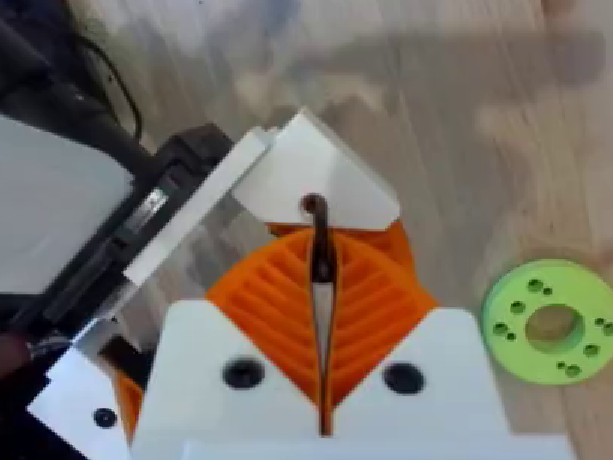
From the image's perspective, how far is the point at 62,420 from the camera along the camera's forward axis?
0.23 m

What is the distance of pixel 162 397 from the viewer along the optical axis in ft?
0.42

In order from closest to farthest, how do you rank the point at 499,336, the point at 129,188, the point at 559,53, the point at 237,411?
the point at 237,411, the point at 129,188, the point at 559,53, the point at 499,336

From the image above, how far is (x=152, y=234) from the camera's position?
197 millimetres

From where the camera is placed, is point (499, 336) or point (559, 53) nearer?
point (559, 53)

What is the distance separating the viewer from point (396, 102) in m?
0.36

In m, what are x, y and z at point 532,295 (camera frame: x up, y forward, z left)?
(-0.044, 0.361, -0.149)

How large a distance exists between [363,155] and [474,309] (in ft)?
0.45

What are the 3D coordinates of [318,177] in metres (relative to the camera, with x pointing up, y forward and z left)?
(0.019, 0.198, -0.004)

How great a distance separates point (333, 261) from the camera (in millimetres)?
181

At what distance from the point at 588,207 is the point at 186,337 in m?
0.30

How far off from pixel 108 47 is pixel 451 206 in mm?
259

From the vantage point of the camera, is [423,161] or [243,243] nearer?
[423,161]

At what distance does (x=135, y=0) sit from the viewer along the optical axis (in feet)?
1.20

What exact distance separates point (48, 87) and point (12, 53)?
0.68 inches

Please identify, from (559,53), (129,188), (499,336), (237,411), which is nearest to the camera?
(237,411)

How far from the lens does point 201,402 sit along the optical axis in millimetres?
126

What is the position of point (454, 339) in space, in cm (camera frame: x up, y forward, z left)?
(-3.0, 15.1, -4.1)

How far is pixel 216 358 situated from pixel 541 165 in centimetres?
28.7

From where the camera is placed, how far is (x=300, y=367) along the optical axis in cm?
14.4

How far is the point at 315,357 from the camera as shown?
14.9 centimetres

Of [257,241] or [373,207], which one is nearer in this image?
[373,207]

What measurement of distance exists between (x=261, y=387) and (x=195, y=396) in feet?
0.05
